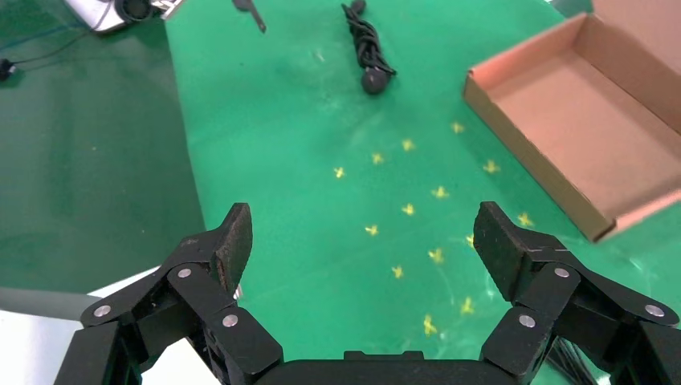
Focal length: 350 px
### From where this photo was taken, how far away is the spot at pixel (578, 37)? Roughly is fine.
I'd estimate 47 centimetres.

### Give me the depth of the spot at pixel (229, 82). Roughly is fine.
The spot at pixel (229, 82) sits about 55 centimetres away.

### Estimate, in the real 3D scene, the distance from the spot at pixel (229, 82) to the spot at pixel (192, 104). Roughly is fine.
Straight line: 7 centimetres.

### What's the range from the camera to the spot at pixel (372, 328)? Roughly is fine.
About 36 centimetres from the camera.

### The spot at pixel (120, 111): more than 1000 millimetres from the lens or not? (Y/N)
Y

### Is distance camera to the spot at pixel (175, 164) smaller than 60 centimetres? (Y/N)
N

